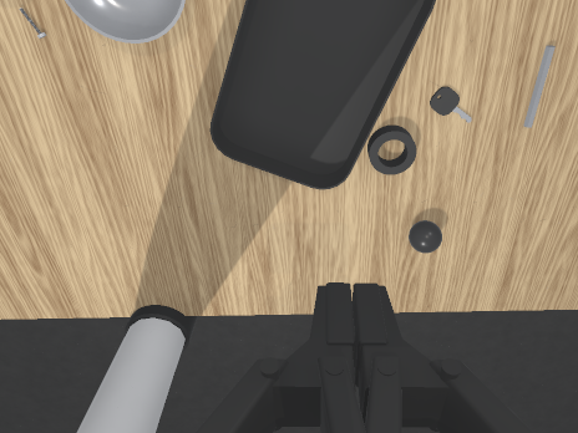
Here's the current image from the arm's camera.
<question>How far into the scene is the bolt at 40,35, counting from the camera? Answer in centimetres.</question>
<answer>40.1 cm.</answer>
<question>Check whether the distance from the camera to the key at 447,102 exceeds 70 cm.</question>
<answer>No.</answer>
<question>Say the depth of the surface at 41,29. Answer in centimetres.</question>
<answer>40.5 cm.</answer>
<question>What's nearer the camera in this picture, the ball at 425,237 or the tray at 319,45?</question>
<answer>The tray.</answer>
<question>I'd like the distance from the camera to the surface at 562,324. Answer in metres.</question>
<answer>1.830 m.</answer>
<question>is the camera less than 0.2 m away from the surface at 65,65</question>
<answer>No.</answer>
